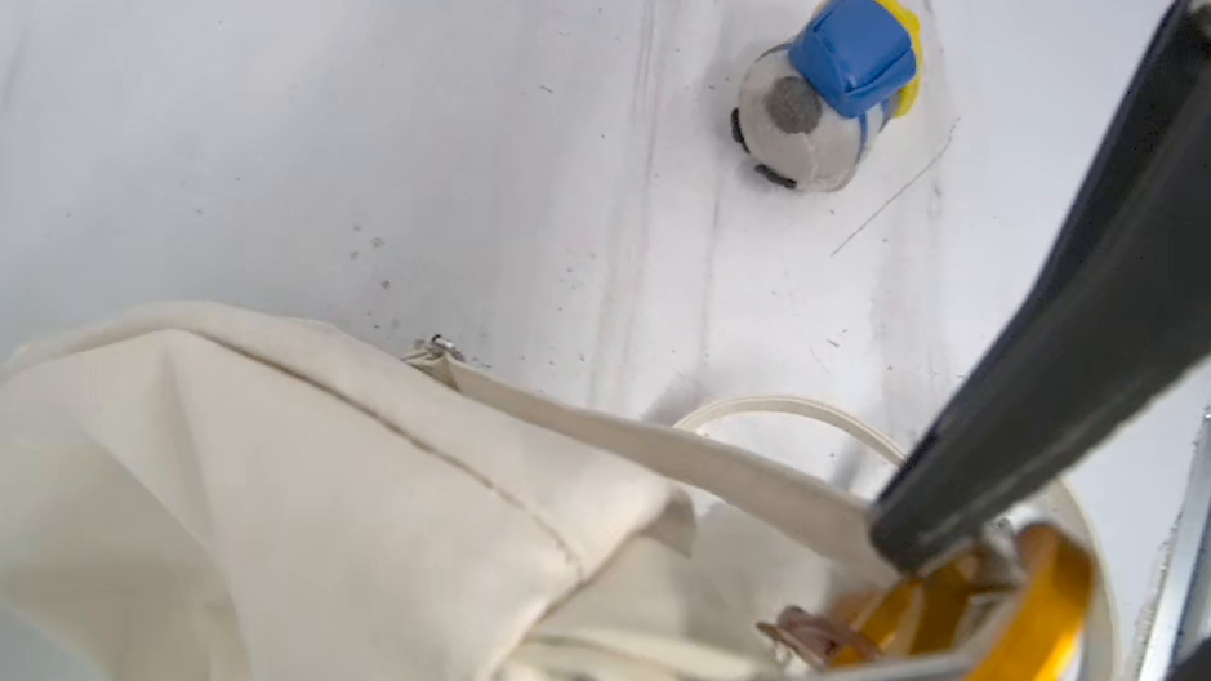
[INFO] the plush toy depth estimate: 341 mm
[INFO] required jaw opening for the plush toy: 50 mm
